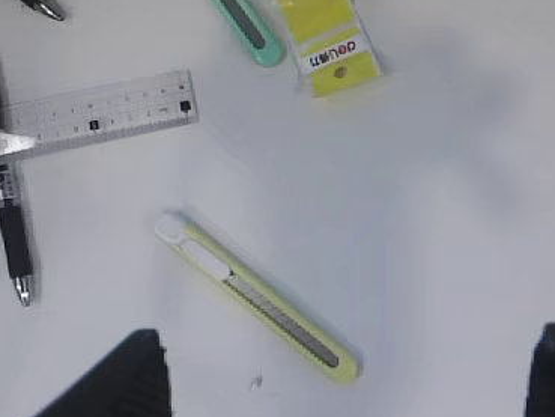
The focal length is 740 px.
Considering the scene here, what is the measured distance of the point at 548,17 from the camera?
362 mm

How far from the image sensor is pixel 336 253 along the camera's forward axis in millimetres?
379

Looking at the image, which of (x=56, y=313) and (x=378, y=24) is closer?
(x=378, y=24)

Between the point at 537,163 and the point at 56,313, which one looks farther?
the point at 56,313

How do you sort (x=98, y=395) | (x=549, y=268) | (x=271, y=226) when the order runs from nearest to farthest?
(x=98, y=395), (x=549, y=268), (x=271, y=226)

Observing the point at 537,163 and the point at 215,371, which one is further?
the point at 215,371

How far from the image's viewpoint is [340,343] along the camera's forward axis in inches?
14.74

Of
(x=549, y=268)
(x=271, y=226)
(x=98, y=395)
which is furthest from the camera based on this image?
(x=271, y=226)

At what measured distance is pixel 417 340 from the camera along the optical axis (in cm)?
36.7

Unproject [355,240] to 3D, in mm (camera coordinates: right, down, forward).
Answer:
(40, 16, 377)

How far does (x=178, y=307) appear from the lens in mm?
397

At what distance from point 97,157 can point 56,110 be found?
3.3 cm

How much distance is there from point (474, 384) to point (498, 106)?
0.140 metres

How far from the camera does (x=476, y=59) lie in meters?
0.369

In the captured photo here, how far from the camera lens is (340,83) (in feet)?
1.234

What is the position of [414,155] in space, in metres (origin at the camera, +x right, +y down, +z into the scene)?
(0.070, -0.027, 0.373)

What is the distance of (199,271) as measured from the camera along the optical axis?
395 mm

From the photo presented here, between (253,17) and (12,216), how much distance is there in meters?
0.167

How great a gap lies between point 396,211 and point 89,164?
16.9 centimetres

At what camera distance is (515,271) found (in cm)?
35.8

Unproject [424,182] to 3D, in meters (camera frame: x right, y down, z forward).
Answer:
(0.075, -0.013, 0.371)

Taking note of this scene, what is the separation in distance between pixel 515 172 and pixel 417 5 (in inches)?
3.97

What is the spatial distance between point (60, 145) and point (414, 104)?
193 millimetres
